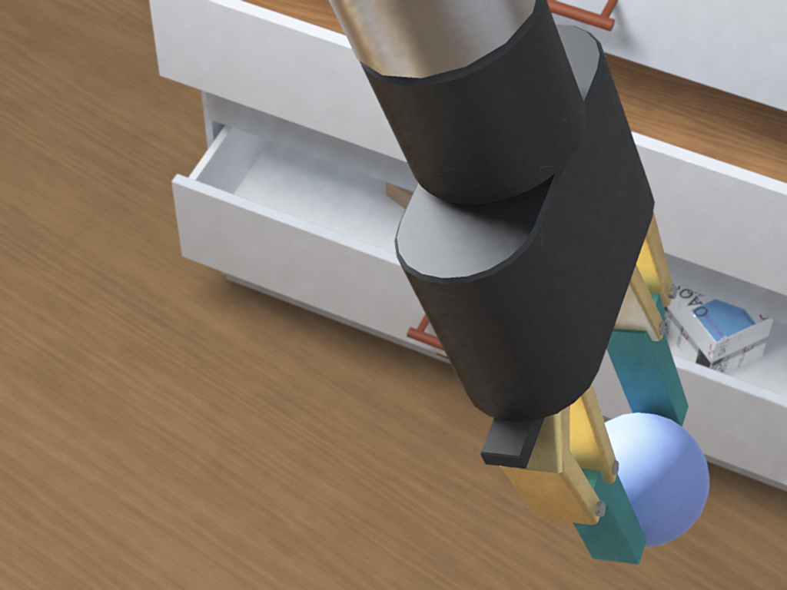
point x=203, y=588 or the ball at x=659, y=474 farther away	point x=203, y=588
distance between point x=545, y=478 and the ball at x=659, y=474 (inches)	2.8
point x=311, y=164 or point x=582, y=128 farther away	point x=311, y=164
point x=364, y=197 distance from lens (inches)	79.2
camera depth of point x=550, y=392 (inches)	19.1
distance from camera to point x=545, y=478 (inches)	20.1
